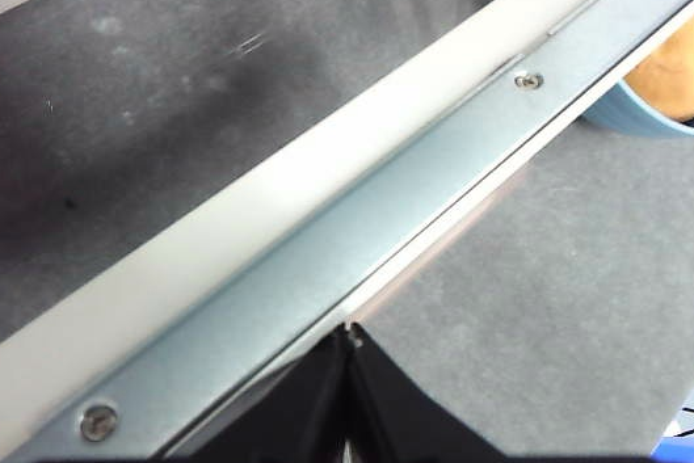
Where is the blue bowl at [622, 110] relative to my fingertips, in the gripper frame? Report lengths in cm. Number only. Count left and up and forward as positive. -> -12.0, 2.5, 15.8
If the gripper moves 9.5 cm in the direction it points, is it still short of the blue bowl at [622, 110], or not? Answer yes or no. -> yes
